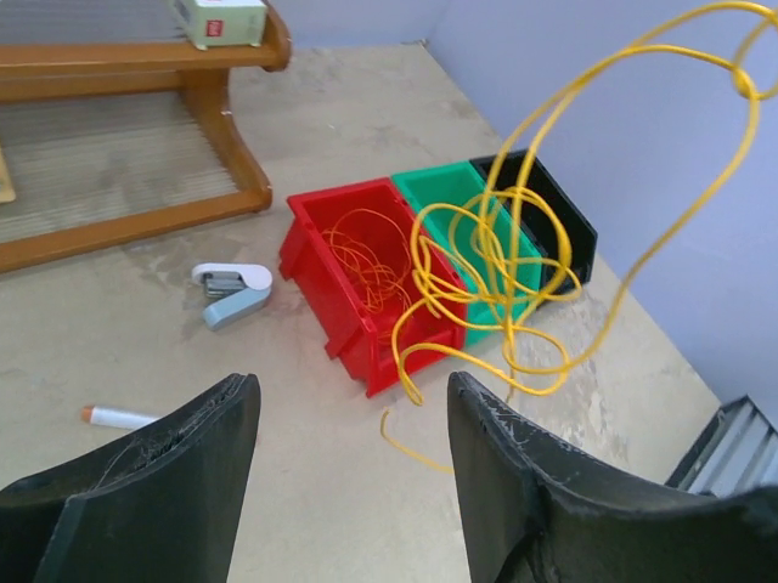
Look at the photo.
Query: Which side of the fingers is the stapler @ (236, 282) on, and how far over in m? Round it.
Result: 0.12 m left
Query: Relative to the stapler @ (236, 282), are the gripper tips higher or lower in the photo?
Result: lower
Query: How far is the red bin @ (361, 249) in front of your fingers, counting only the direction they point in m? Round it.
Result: 0.32 m
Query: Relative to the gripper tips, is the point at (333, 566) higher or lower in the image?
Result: lower
